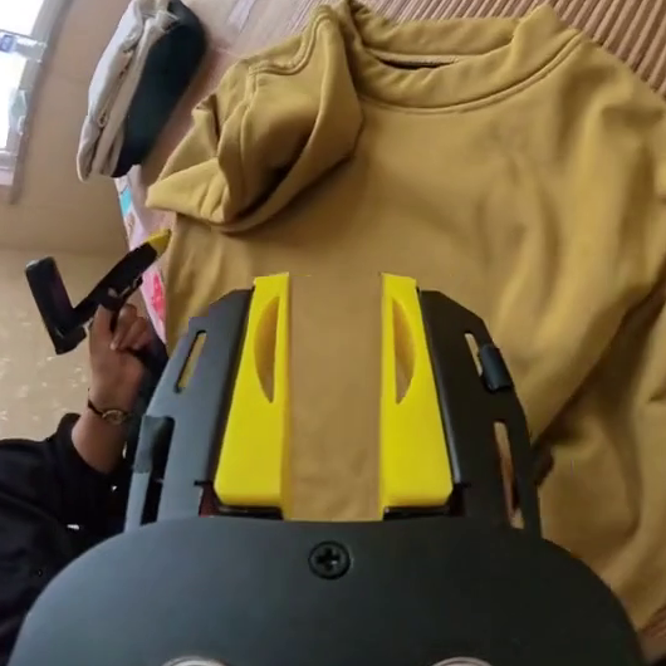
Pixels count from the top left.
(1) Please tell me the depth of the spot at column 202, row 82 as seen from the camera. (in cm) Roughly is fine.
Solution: 34cm.
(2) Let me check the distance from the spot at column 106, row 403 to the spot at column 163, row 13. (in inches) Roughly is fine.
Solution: 20in.
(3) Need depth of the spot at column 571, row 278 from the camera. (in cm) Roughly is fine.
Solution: 11cm.
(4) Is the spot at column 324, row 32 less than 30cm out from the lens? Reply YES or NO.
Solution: YES.
